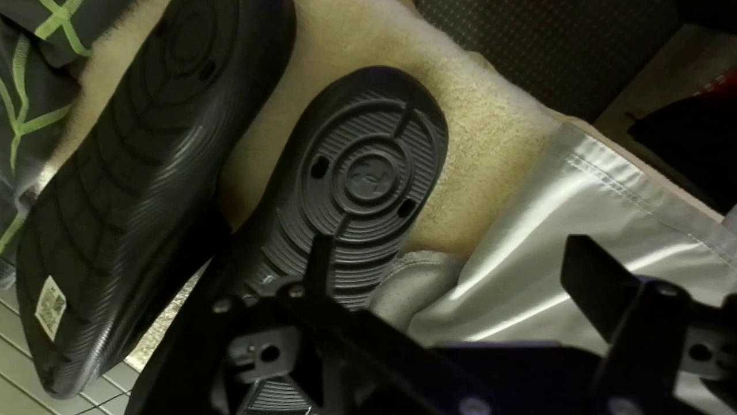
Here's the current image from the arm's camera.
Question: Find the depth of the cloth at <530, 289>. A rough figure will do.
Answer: 9 inches

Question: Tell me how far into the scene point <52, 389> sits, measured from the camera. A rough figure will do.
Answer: 10 inches

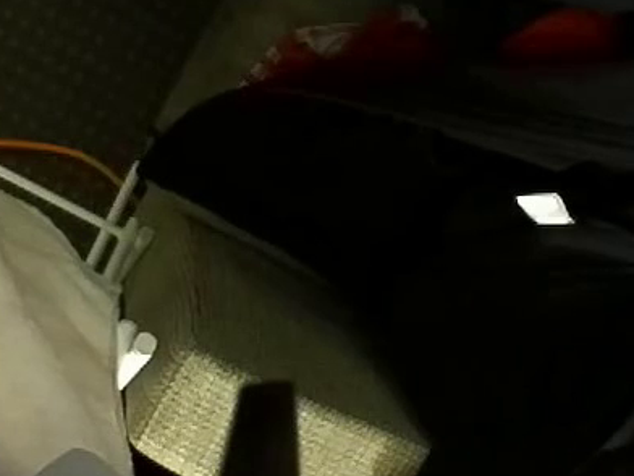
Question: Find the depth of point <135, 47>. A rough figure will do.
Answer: 58 inches

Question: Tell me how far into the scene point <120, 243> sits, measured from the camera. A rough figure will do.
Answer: 46 inches

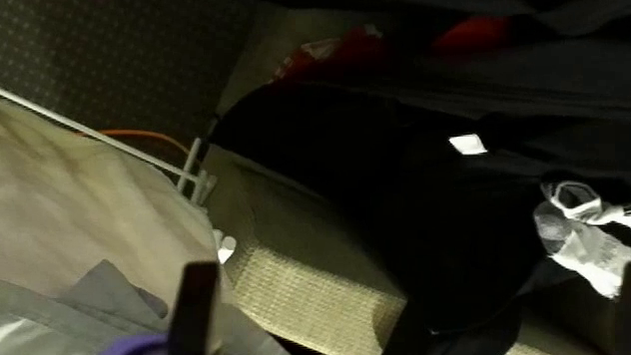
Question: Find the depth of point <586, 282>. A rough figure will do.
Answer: 39 inches

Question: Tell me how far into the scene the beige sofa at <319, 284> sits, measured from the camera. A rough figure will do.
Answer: 33 inches

